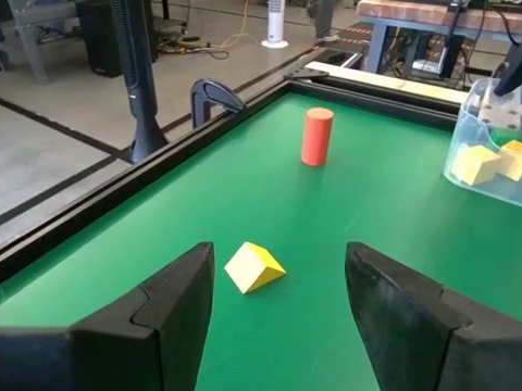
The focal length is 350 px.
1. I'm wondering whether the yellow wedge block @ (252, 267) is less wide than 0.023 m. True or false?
false
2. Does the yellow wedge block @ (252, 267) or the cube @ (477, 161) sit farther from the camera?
The cube is farther.
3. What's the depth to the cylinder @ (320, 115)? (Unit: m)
0.380 m from the camera.
